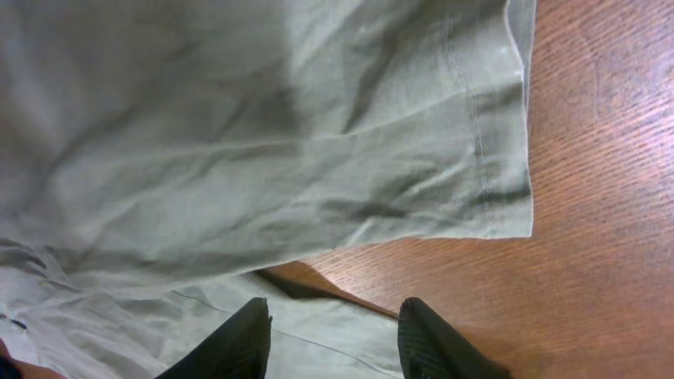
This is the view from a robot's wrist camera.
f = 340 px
If I'm looking through this camera, how far away is the spot at pixel 590,268? Round it. Write numbers in words.
Sixteen centimetres
The spot at pixel 166,283 vs the spot at pixel 611,227, which is nearer the lens?
The spot at pixel 611,227
How far does the camera sit from the spot at pixel 176,322? Round it. Write numbers in words.
Thirty-one centimetres
how far behind the spot at pixel 397,141, depth-wise, is the spot at pixel 111,95? Round it. Write numbers in words.
Four centimetres
Depth estimate for the spot at pixel 140,276, please. Round it. Write numbers in words.
Twenty-nine centimetres
